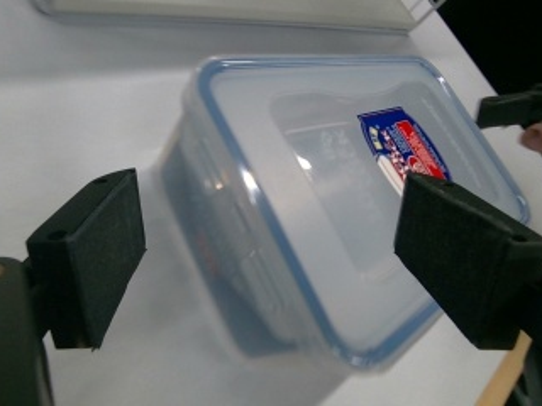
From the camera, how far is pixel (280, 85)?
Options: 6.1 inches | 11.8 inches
6.1 inches
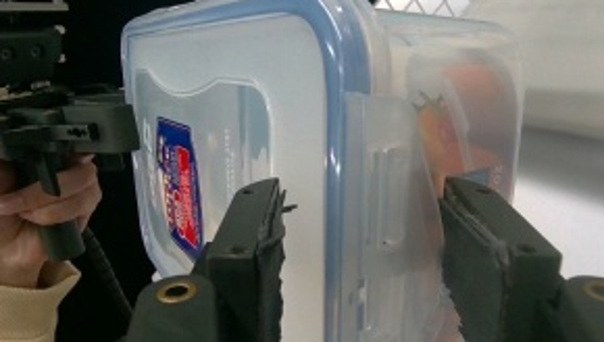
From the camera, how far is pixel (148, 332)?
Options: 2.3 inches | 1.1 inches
2.3 inches
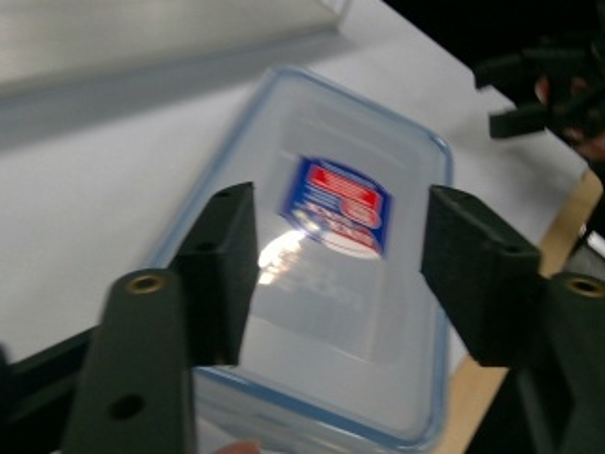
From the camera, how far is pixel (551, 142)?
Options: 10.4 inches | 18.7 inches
18.7 inches
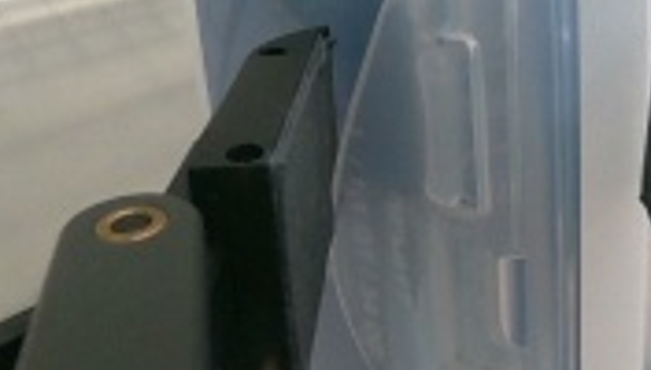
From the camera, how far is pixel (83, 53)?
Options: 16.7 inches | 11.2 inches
16.7 inches
